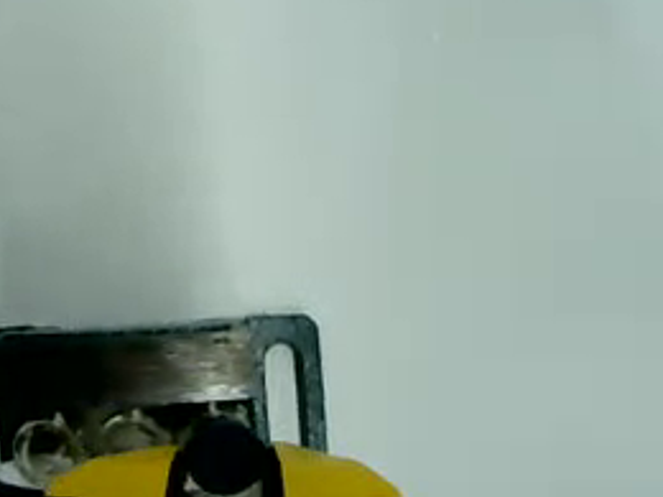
### The dark rubber stopper at <223, 460> and the spot at pixel <393, 375>: distance? (in millimetres) A rough figure will do.
106 mm

### What distance is the spot at pixel <447, 144> from the camera at? (in millimetres) A rough figure will do.
232 mm

### What's nearer the camera in this picture, the spot at pixel <393, 375> or the dark rubber stopper at <223, 460>?
The dark rubber stopper at <223, 460>

### Roughly how far is the spot at pixel <304, 141> from the spot at pixel <409, 82> in the actual scene? (in millimetres) A rough figure will do.
58 mm

### Taking depth into account, what's the distance between the spot at pixel <363, 327> and the spot at pixel <54, 159>? (in millimetres) A rough figure will do.
134 mm

### More than 70 mm between the camera and the spot at pixel <54, 159>? (Y/N)
Y

### Checking: how far is the spot at pixel <409, 82> from my camera right now? (in millimetres) A rough figure will do.
231 mm

